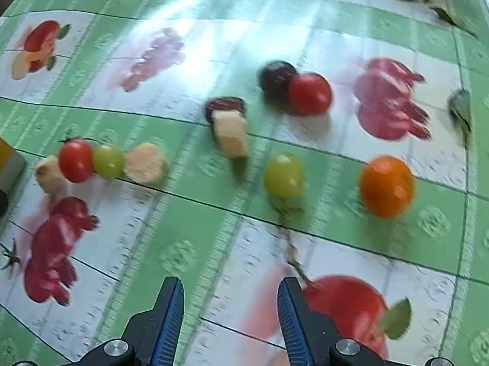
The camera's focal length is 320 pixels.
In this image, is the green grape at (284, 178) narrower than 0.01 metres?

No.

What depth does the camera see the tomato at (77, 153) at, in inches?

Looks like 8.7 inches.

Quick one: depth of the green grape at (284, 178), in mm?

Maybe 182 millimetres.

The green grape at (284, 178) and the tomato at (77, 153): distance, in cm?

About 15.3 centimetres.

